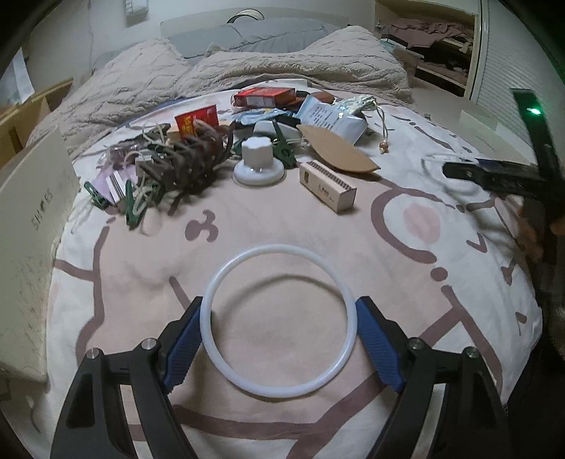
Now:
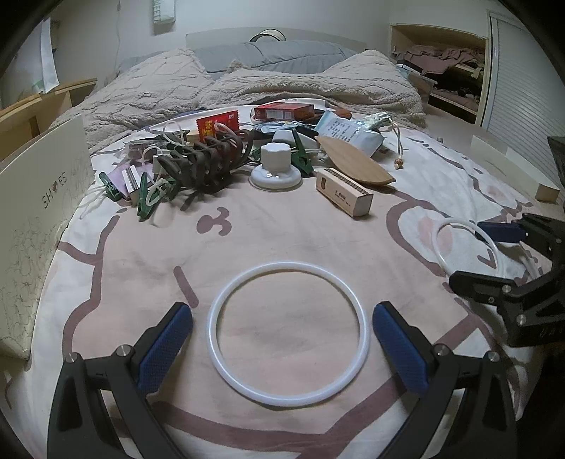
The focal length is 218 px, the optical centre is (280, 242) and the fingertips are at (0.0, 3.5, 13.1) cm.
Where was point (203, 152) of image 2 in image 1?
[184, 154]
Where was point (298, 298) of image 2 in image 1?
[286, 299]
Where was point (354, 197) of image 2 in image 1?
[337, 194]
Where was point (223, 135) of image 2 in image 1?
[203, 132]
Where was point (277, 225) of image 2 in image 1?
[262, 226]
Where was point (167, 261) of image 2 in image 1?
[162, 271]
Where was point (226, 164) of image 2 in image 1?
[209, 162]
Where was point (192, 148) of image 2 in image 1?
[172, 149]
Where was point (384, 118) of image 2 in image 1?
[368, 101]
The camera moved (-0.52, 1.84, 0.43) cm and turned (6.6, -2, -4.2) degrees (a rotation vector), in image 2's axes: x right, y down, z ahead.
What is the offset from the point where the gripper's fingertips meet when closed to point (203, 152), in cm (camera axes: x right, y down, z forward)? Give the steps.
Match in image 1: (184, 154)
Lens distortion: large, but it mostly cancels out here
Without the rotation = (184, 154) rotated by (-6.6, 2, 4.2) degrees = (202, 177)
Shift in y = 177 - 152 = 25 px
Pixels from centre = 177 - 242 = -65 px
Depth = (focal length · move down - pixels from centre · move ahead) / shift = (218 · 1.84 - (-65) · 0.43) / 25 = (401.12 - (-27.95)) / 25 = 429.07 / 25 = 17.2 cm
Right of the camera ≈ -6.7 cm
Down from the camera ≈ -8.0 cm
Offset = (right, down, depth) - fingertips = (-6.7, -8.0, 17.2) - (0.0, 3.5, 13.1) = (-6.7, -11.5, 4.1) cm
If I closed now, would that point be between the fingertips? no
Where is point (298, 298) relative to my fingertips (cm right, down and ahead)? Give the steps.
Match in image 1: (286, 299)
Lens distortion: small
Without the rotation = (286, 299) rotated by (-6.6, 2, 4.2) degrees = (289, 327)
Shift in y = 327 - 298 = 29 px
Pixels from centre = 327 - 242 = 85 px
Depth = (focal length · move down - pixels from centre · move ahead) / shift = (218 · 1.84 - 85 · 0.43) / 29 = (401.12 - 36.55) / 29 = 364.57 / 29 = 12.6 cm
Right of the camera = (x - centre x) · depth / focal length = (298 - 280) · 12.6 / 218 = 1.0 cm
Down from the camera = (y - centre y) · depth / focal length = (298 - 242) · 12.6 / 218 = 3.2 cm
Offset = (right, down, depth) - fingertips = (1.0, 3.2, 12.6) - (0.0, 3.5, 13.1) = (1.0, -0.3, -0.5) cm
If I closed now, would that point be between the fingertips? yes
